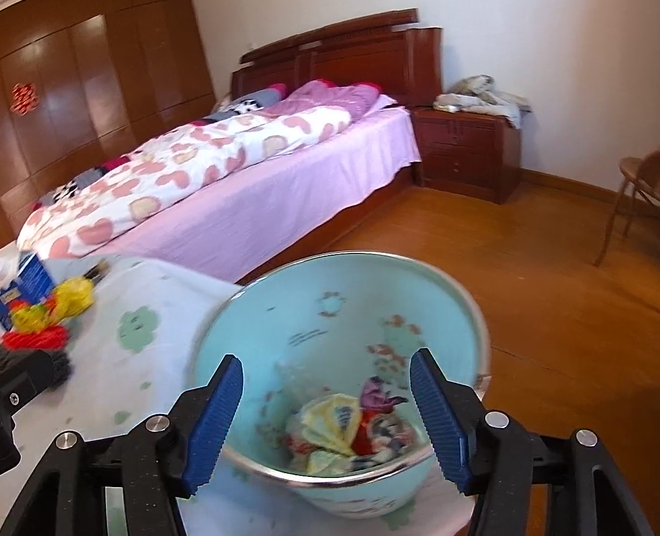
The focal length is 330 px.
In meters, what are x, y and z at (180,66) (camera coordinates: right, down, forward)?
(-1.643, -2.260, 2.929)

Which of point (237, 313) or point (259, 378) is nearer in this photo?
point (237, 313)

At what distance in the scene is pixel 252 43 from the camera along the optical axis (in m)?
2.592

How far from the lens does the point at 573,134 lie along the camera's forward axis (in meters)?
1.376

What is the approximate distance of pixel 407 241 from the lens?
56.80 inches

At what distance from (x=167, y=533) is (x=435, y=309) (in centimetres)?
26.9

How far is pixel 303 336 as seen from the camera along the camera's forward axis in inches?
14.05

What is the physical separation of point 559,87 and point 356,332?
73.17 inches

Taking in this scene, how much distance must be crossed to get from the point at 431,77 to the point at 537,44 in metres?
0.674

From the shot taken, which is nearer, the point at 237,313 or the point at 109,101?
the point at 237,313

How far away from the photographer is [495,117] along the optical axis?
135.0 centimetres

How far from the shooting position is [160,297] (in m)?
0.290

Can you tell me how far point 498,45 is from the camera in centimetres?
137.7

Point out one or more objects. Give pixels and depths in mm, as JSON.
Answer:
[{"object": "bin", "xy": [344, 314], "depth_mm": 354}]

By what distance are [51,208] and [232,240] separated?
0.902m

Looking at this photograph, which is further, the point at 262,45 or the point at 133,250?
the point at 262,45

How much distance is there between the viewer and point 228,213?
1067 millimetres

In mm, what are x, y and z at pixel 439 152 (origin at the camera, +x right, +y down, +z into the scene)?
(602, -634, 1681)
